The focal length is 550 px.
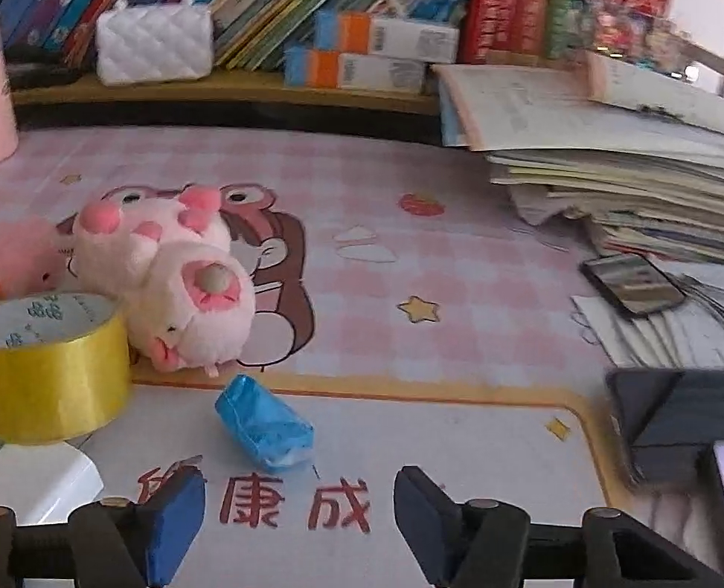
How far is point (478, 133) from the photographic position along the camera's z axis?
0.376m

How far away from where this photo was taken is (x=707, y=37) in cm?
54.1

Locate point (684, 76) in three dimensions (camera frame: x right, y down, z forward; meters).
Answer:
(0.393, -0.268, 0.552)

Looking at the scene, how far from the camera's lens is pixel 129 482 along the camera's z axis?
21.8 cm

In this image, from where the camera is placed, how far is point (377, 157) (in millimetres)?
517

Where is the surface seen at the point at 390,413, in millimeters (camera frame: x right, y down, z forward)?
(14, 59, 270)

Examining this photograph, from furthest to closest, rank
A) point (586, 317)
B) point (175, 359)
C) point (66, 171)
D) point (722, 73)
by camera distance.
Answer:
point (722, 73) → point (66, 171) → point (586, 317) → point (175, 359)

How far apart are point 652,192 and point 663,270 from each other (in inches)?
2.42

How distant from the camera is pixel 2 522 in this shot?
7.1 centimetres

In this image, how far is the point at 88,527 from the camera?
7.6cm

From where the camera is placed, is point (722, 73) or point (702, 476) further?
point (722, 73)

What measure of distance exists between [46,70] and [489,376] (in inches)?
23.51

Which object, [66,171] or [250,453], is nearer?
[250,453]

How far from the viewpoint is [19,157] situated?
18.70 inches

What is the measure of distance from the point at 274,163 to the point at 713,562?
44.4cm

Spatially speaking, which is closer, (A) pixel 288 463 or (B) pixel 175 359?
(A) pixel 288 463

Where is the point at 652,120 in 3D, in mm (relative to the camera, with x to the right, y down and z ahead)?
(229, -138, 377)

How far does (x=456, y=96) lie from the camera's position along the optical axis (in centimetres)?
41.9

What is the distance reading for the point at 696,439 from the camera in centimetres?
24.6

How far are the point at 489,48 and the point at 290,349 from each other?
472 millimetres

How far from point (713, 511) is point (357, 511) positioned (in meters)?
0.182

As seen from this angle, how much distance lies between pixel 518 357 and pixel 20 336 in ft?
0.869

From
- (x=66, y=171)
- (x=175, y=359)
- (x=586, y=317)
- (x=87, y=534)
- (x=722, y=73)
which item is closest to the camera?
(x=87, y=534)
